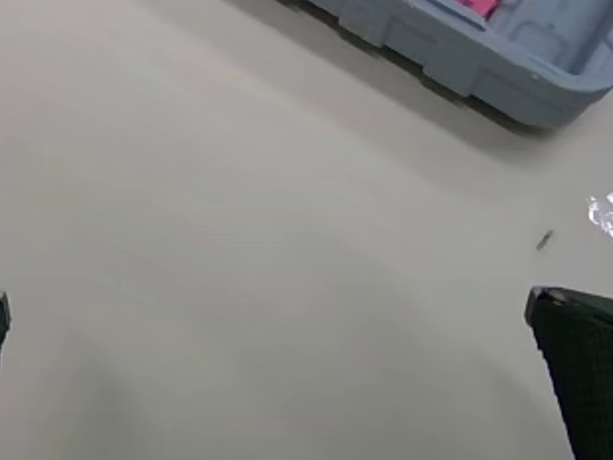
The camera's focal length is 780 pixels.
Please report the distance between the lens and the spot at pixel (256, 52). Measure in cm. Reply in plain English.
The range from the camera to the spot at pixel (256, 52) is 19.5 cm.

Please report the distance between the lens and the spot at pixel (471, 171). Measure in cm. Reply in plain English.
The range from the camera to the spot at pixel (471, 171) is 18.7 cm.

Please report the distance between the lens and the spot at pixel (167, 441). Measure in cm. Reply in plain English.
The range from the camera to the spot at pixel (167, 441) is 13.7 cm.

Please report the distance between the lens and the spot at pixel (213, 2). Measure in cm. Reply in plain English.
The range from the camera to the spot at pixel (213, 2) is 20.2 cm.

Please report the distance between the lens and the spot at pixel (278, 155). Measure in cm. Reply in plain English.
The range from the camera to the spot at pixel (278, 155) is 17.8 cm.

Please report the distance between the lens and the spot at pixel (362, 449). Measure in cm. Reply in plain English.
The range from the camera to the spot at pixel (362, 449) is 14.5 cm.

